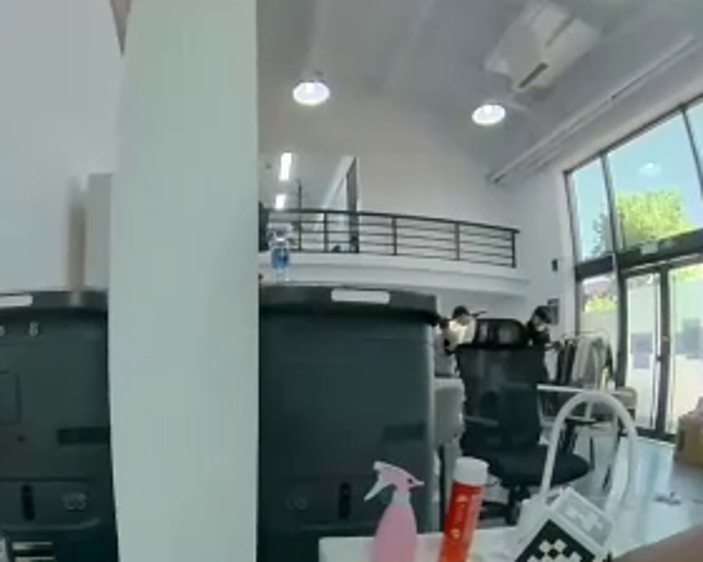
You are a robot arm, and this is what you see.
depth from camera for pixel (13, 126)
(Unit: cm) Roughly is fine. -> about 113 cm
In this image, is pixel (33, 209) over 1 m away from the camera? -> yes
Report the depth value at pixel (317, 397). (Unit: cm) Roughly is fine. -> about 79 cm
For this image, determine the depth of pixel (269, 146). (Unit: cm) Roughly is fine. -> about 629 cm
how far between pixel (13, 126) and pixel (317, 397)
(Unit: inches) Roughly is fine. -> about 60 in
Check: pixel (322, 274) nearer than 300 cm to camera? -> no
